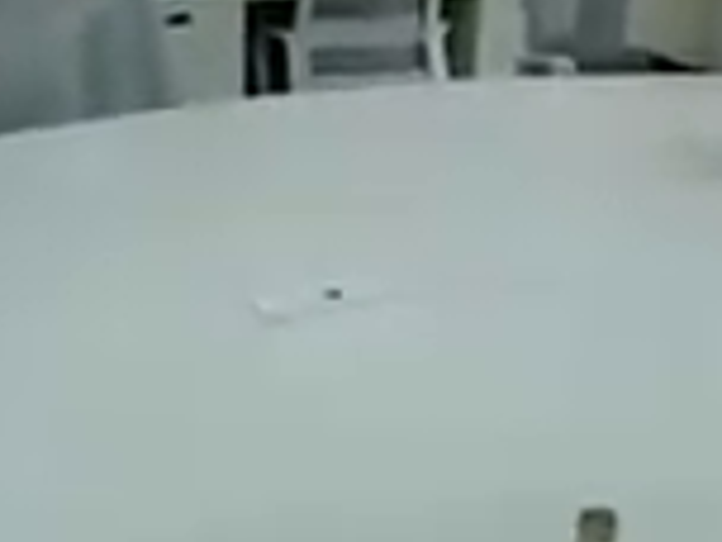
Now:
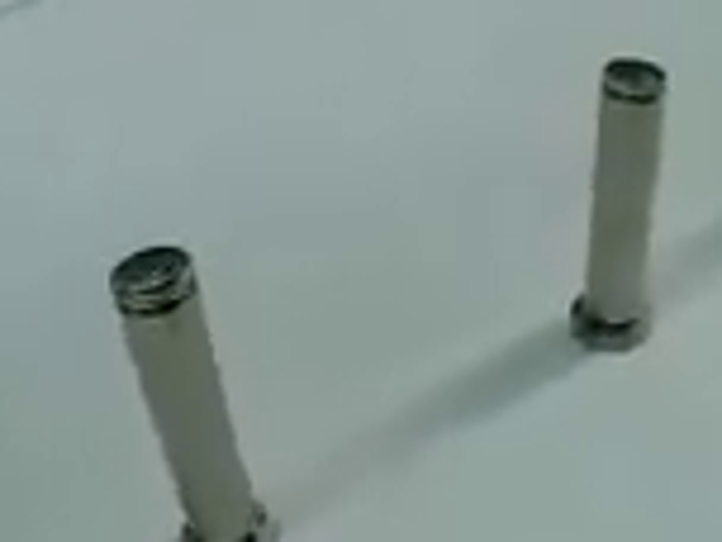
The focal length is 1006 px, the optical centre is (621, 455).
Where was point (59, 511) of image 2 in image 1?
out of view
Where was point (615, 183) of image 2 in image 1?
out of view
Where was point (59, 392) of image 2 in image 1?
out of view
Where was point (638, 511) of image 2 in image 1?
out of view
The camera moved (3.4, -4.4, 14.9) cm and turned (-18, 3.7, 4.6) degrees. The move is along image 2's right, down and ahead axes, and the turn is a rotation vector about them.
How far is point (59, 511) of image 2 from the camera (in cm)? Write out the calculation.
Match in image 1: out of view, so can't triangulate
Depth ≈ 16.3 cm
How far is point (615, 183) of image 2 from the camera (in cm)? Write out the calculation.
Match in image 1: out of view, so can't triangulate
Depth ≈ 17.7 cm
